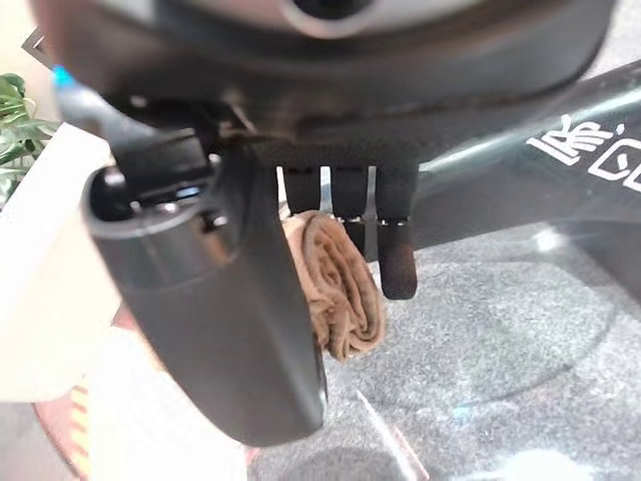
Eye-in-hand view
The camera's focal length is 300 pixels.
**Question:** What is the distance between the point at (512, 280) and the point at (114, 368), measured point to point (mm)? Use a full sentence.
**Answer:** The point at (512, 280) and the point at (114, 368) are 496 mm apart.

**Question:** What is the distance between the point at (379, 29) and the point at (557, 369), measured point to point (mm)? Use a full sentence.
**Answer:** The point at (379, 29) and the point at (557, 369) are 477 mm apart.

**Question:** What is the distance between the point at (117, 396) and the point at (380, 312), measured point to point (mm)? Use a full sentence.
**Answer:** The point at (117, 396) and the point at (380, 312) are 238 mm apart.

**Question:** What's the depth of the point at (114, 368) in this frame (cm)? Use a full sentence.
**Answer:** The z-distance from the camera to the point at (114, 368) is 25.3 cm.

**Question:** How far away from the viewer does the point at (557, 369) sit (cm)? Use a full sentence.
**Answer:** The z-distance from the camera to the point at (557, 369) is 37.7 cm.

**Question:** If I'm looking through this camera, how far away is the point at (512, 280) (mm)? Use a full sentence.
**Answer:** The point at (512, 280) appears at a camera distance of 444 mm.

